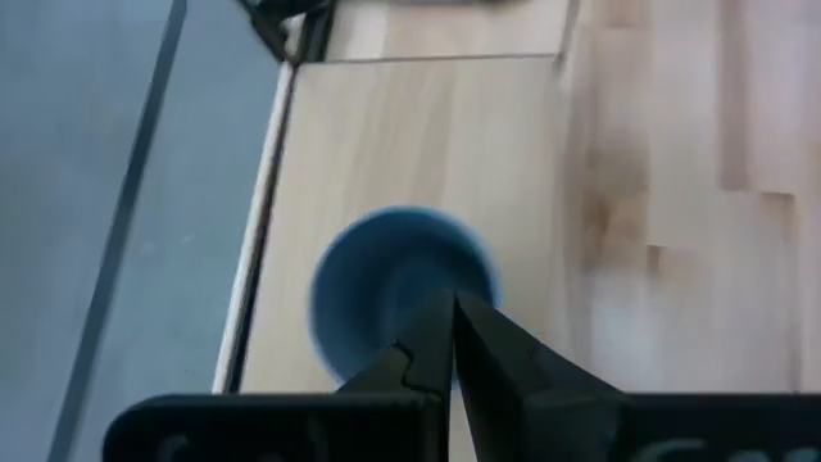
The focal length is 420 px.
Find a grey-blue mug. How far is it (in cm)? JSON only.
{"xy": [406, 254], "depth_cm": 23.3}
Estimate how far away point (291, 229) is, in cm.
29.9
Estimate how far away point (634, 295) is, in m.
0.284
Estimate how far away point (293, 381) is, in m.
0.274
